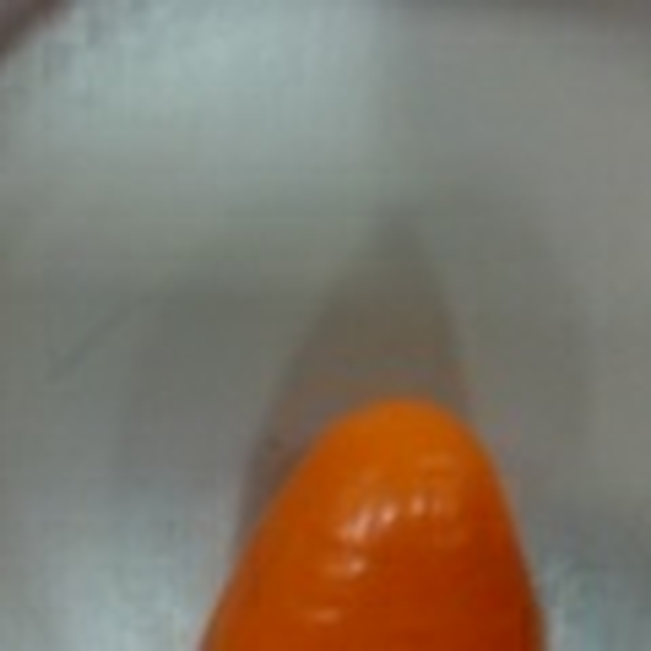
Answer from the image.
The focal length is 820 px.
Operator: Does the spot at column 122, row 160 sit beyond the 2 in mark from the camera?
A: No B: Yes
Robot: B
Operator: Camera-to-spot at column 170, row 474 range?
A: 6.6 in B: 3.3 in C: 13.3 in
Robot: B
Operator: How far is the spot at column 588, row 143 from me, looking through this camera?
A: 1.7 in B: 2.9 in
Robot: B
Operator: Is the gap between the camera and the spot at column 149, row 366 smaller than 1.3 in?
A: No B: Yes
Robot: A
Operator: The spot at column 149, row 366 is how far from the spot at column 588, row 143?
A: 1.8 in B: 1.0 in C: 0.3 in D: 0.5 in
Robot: A
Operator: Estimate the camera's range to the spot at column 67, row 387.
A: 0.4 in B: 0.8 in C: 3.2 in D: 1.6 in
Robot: C
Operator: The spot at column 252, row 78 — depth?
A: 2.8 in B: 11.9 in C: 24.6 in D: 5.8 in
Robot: A
